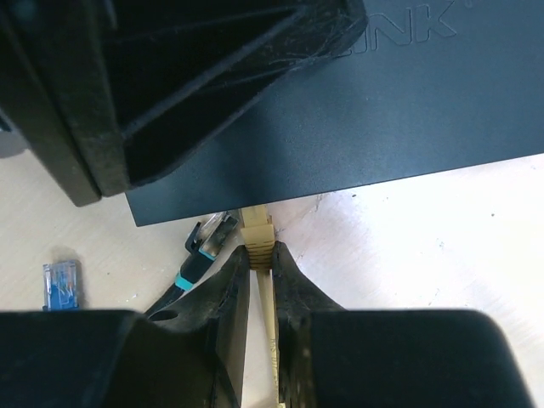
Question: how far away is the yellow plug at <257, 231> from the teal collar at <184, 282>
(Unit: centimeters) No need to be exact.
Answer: 4 cm

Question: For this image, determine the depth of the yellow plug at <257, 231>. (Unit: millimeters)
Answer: 138 mm

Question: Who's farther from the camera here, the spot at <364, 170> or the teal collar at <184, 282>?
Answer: The teal collar at <184, 282>

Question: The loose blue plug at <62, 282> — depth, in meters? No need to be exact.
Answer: 0.15 m

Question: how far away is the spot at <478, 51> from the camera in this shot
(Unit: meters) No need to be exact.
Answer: 0.10 m

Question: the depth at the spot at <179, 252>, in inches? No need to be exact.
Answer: 6 in

